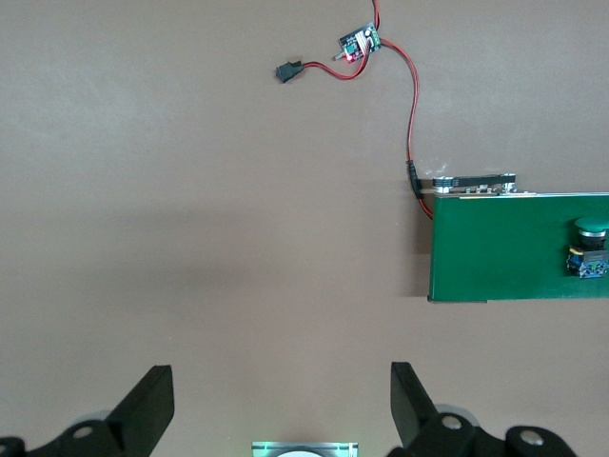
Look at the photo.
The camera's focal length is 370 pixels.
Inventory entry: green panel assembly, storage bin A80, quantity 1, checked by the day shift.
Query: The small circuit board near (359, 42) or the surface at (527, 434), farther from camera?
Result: The small circuit board near (359, 42).
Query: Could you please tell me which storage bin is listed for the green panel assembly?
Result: The listed storage bin is A80.
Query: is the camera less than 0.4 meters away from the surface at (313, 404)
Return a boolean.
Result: False
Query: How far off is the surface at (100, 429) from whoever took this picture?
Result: 0.105 meters.
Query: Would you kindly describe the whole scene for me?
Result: The view looks onto a plain greyish-beige surface, with a green panel at the right that carries a small blue module with a round green top. Red and black wires run from beside the panel up to a small circuit board and a dark connector near the top. Two black gripper fingers reach in from the bottom corners, with part of a pale, shiny object between them.
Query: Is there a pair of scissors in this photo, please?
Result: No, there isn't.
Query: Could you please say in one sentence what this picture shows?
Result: A green panel with a small electronic module on it lies on a plain greyish-beige surface, near red and black wires and a small circuit board, with black gripper fingers at the bottom edge.
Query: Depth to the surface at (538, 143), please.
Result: 0.538 meters.
